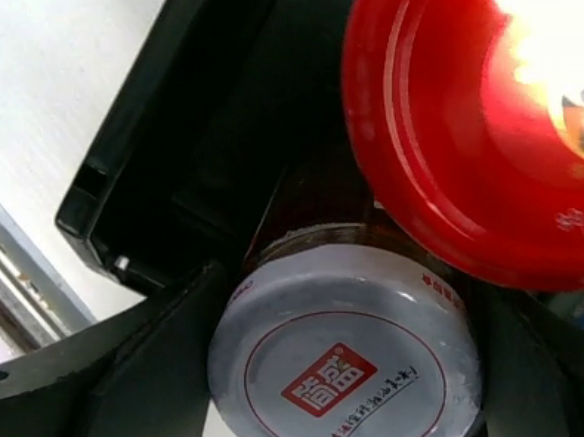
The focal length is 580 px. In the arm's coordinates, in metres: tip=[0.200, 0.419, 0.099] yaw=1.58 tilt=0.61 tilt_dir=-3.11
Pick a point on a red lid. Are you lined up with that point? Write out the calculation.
Red lid: pixel (575, 46)
Spot straight below the gripper: (349, 275)
Error right in the image ≈ 0.035 m
Error up in the image ≈ 0.058 m
Image right, in the arm's axes = (cos(yaw), sin(yaw)) = (cos(1.58), sin(1.58)) = (-0.009, 1.000)
Image up, in the arm's axes = (-sin(yaw), cos(yaw)) = (-1.000, -0.009)
Move = error right × image right + error up × image up = 0.035 × (-0.009, 1.000) + 0.058 × (-1.000, -0.009) = (-0.058, 0.034) m
Goal = tip + move = (0.200, 0.419) + (-0.058, 0.034) = (0.142, 0.453) m
Distance to move = √((-0.058)² + 0.034²) = 0.067 m
Lined up (within 0.02 m)? 0.067 ≥ 0.02, so no
